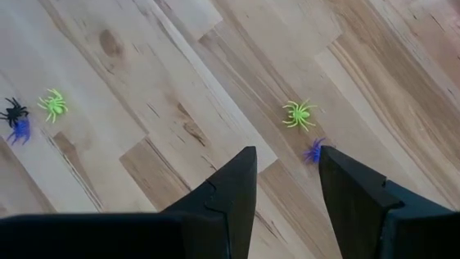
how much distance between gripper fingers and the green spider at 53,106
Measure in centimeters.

About 29.4 cm

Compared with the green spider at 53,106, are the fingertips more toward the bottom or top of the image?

Bottom

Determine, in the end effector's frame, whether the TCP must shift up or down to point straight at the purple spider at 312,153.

Down

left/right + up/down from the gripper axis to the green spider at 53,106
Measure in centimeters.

Left 23.8 cm, down 3.7 cm

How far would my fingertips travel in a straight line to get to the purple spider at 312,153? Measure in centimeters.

About 15.9 cm

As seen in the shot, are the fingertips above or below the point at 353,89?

Below

